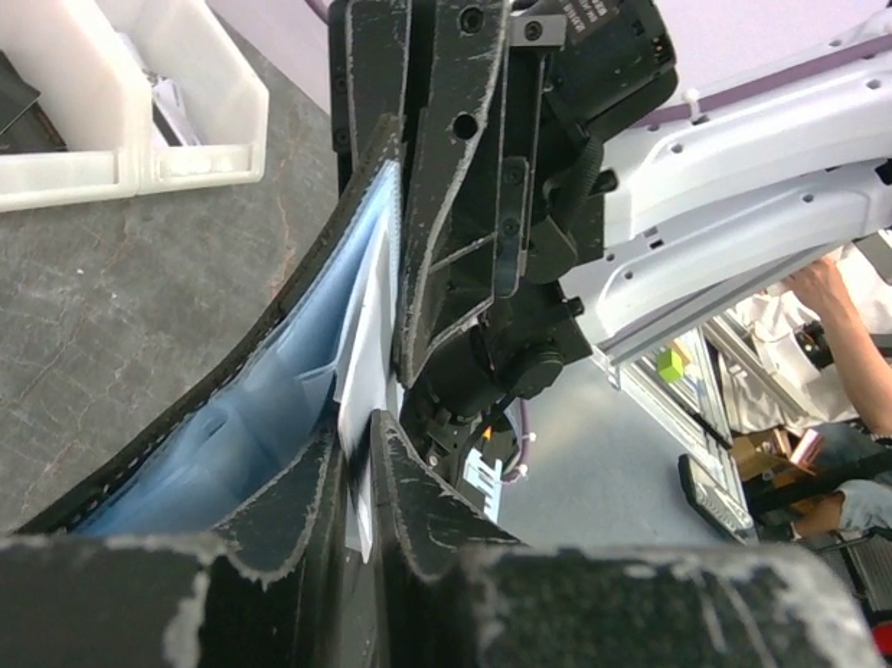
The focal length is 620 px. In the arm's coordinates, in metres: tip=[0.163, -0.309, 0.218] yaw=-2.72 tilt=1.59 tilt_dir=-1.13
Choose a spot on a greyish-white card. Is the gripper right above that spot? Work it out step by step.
Greyish-white card: pixel (368, 346)
Going straight down, the gripper lands at: (87, 639)
Offset right in the picture ≈ -0.010 m (measured parallel to the ground, though from here the point appears right of the landing spot)
Offset up in the picture ≈ 0.007 m
Picture right, in the arm's axes = (cos(yaw), sin(yaw)) = (cos(-2.72), sin(-2.72)) = (-0.912, -0.409)
Picture up, in the arm's axes = (-sin(yaw), cos(yaw)) = (0.409, -0.912)
Move = offset right × picture right + offset up × picture up = -0.010 × (-0.912, -0.409) + 0.007 × (0.409, -0.912) = (0.012, -0.002) m
Target = tip + move = (0.163, -0.309) + (0.012, -0.002) = (0.175, -0.311) m
Length of the move = √(0.012² + (-0.002)²) = 0.012 m
Lined up (within 0.02 m)? 0.012 < 0.02, so yes
